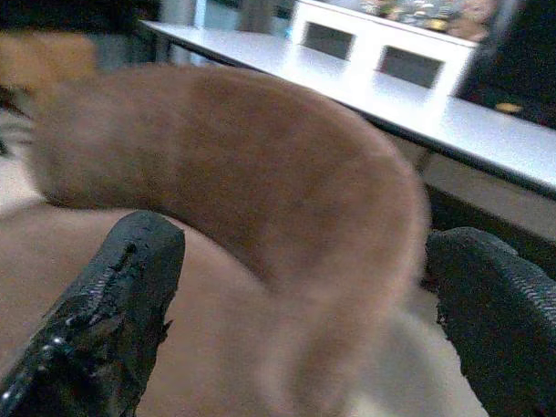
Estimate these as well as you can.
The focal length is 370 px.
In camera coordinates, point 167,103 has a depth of 82.9 cm.
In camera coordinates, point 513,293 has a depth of 7.0 cm.
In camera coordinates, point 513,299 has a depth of 7.0 cm.
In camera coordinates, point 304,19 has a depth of 147.8 cm.
